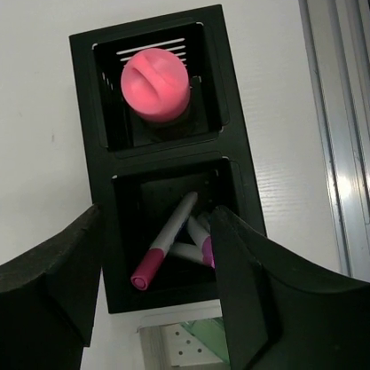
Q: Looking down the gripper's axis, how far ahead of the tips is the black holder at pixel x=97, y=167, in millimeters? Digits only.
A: 66
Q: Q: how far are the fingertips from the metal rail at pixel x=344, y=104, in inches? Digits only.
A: 12
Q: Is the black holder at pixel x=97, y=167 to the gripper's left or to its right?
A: left
